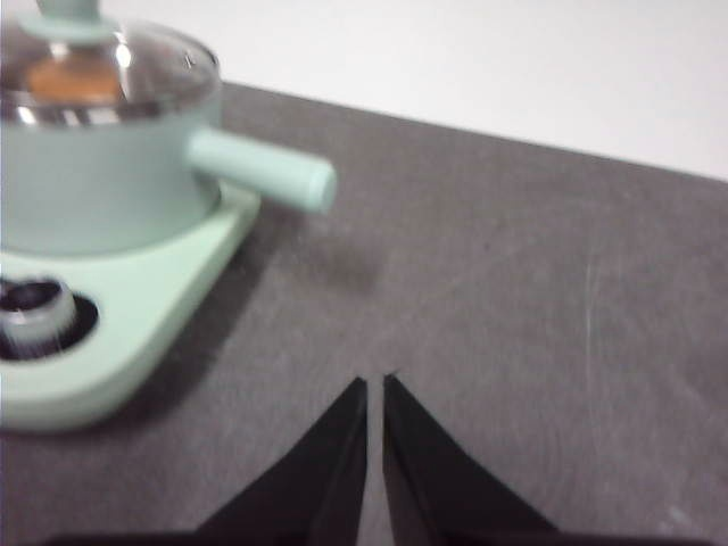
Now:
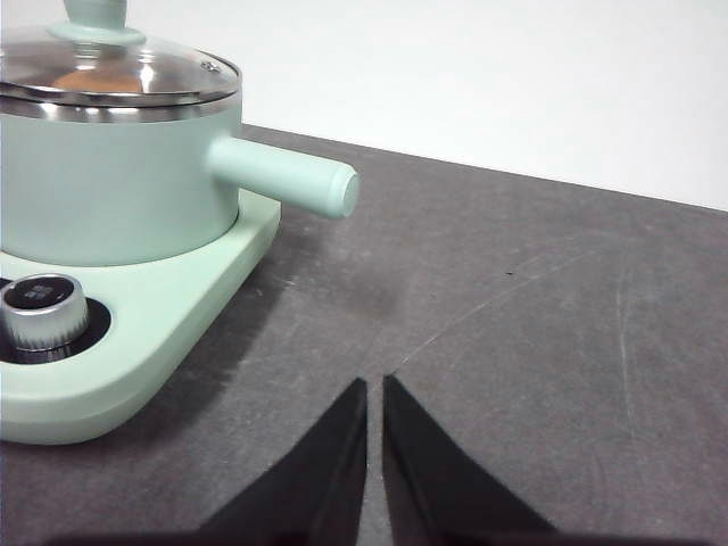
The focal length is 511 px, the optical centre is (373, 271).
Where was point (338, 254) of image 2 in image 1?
[320, 228]
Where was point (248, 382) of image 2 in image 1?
[233, 363]
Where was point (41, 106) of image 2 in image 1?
[19, 110]
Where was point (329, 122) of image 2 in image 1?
[311, 82]
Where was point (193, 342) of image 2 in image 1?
[179, 329]
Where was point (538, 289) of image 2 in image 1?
[513, 263]
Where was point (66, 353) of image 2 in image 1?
[58, 348]
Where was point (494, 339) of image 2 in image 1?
[467, 315]
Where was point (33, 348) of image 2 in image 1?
[27, 346]
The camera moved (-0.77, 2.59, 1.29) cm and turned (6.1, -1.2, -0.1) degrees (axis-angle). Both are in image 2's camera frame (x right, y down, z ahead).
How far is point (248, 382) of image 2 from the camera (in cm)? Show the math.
In image 1: (233, 363)
Lens distortion: small
With the camera's turn undone = (233, 363) rotated by (-6.1, 1.2, 0.1) degrees = (241, 420)
Disparity in y = 420 − 382 = 38 px
Pixels from centre = 420 − 271 = 149 px
Depth = (focal length × move down − pixels from centre × move ahead) / disparity = (511 × 2.59 − 149 × 1.29) / 38 = (1323.49 − 192.21) / 38 = 1131.28 / 38 = 29.8 cm
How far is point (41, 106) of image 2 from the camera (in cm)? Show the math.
In image 1: (19, 110)
Lens distortion: small
With the camera's turn undone = (19, 110) rotated by (-6.1, 1.2, 0.1) degrees = (44, 169)
Disparity in y = 169 − 106 = 63 px
Pixels from centre = 169 − 271 = -102 px
Depth = (focal length × move down − pixels from centre × move ahead) / disparity = (511 × 2.59 − (-102) × 1.29) / 63 = (1323.49 − (-131.58)) / 63 = 1455.07 / 63 = 23.1 cm
